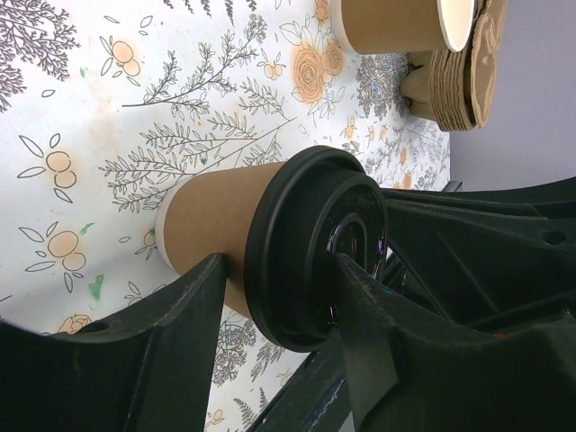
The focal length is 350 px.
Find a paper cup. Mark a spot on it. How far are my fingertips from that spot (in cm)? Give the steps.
Where the fingertips would meet: pixel (277, 262), depth ≈ 14.9 cm
Paper cup: pixel (366, 26), depth ≈ 27.8 cm
Ahead = object depth - fingertip depth = 27.8 - 14.9 = 12.9 cm
Right of the fingertips ≈ 6.9 cm
Down from the fingertips ≈ -17.1 cm
Total distance = √(ahead² + right² + down²) = √(12.9² + 6.9² + (-17.1)²) = 22.5 cm
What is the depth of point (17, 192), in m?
0.14
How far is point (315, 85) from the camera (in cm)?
28.8
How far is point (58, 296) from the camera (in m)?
0.16
